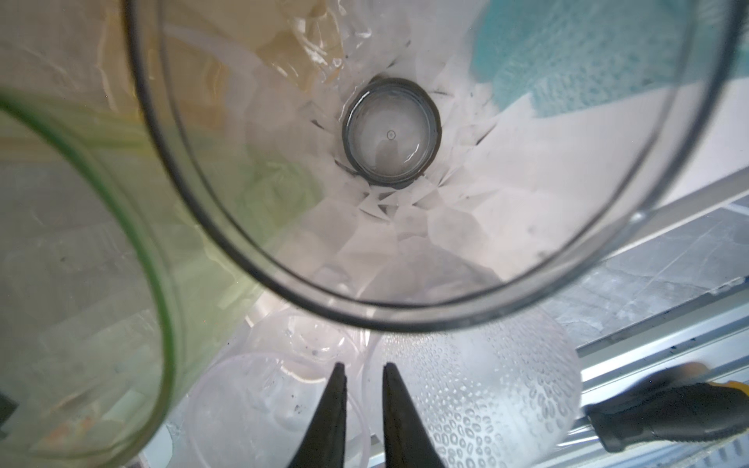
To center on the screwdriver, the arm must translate right.
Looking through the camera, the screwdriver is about 18.5 cm away.
